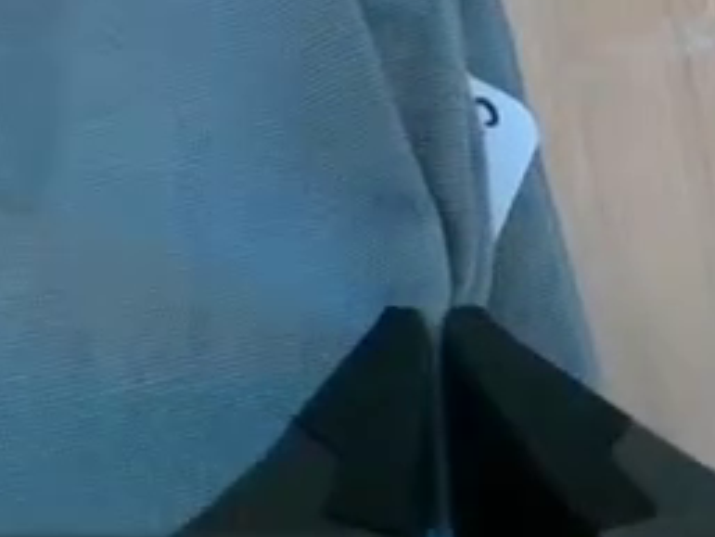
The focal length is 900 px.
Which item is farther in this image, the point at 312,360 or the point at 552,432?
the point at 312,360

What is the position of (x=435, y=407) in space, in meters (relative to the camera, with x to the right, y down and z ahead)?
(0.008, 0.014, 0.091)

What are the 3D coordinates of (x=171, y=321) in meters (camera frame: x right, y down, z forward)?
(-0.022, 0.006, 0.109)

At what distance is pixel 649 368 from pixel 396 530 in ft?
0.206

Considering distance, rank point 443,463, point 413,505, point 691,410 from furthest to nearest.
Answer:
point 691,410 → point 443,463 → point 413,505

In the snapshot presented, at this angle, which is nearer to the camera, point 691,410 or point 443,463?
point 443,463

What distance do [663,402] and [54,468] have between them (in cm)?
7.4

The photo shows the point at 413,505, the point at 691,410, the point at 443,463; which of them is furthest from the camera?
the point at 691,410

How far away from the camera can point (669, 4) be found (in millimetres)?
120

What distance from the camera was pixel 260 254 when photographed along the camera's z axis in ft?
0.361

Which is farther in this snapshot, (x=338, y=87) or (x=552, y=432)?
(x=338, y=87)

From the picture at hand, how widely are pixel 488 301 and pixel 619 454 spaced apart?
0.137ft

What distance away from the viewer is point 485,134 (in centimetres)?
11.3

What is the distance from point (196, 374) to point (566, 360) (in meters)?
0.044

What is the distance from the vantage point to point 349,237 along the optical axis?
0.362 feet

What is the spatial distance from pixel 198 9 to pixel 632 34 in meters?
0.057

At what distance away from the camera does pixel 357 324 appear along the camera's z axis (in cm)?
11.0

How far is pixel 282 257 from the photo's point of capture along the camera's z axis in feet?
0.361

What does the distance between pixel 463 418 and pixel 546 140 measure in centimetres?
4.5

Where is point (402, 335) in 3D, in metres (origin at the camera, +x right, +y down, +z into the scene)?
(0.005, 0.007, 0.097)

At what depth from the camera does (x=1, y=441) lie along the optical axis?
106 mm

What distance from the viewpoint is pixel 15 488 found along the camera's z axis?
4.17 inches

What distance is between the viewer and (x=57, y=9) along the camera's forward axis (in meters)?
0.110
